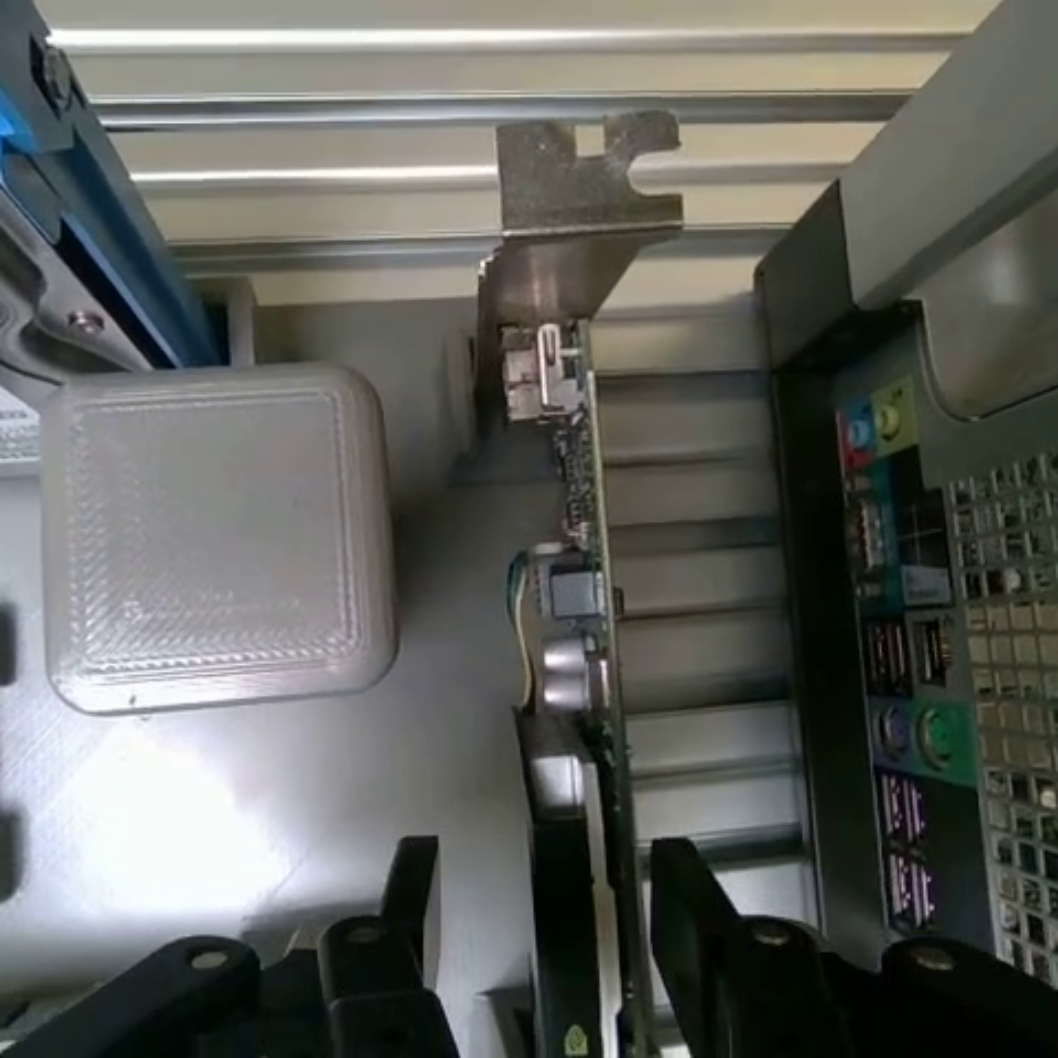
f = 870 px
The estimated depth of the metal bracket from the camera is 8.9 cm.
Looking at the gpu and the port panel, what sits nearer the lens is the gpu.
The pale printed block is roughly 2.8 cm across.
The depth of the pale printed block is 6.9 cm.
